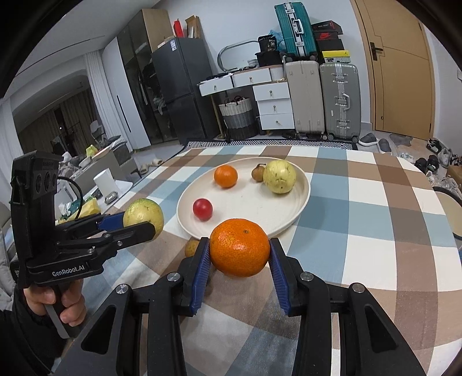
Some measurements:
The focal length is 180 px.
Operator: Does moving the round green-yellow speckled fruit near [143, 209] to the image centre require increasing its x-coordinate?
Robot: yes
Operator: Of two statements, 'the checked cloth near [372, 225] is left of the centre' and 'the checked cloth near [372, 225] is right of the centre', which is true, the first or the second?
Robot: the second
